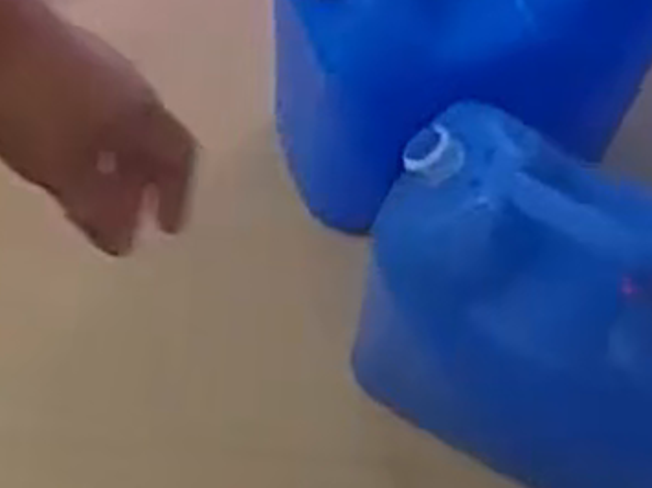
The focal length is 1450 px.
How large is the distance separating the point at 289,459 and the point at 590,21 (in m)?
0.519

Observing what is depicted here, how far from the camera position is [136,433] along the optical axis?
142.6 cm

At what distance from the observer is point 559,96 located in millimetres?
1259

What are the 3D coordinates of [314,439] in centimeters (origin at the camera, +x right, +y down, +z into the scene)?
(-1.2, 18.9, 142.8)

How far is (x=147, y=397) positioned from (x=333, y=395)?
0.605 feet

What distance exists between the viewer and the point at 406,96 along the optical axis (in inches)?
48.25

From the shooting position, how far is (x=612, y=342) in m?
1.039

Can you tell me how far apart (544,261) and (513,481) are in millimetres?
412

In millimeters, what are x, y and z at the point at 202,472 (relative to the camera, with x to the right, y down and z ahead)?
(-120, 220, 1412)

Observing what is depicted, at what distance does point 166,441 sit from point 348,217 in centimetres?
28.5

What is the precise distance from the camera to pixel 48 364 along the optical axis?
1.474m

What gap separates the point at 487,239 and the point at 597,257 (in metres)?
0.075

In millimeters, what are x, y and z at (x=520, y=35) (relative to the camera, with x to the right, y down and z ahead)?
(155, -168, 1172)

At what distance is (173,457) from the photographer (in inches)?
55.84

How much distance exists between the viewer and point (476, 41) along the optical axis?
1174mm

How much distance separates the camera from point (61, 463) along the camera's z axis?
139.2cm

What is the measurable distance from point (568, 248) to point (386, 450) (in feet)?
1.514

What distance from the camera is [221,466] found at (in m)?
1.414
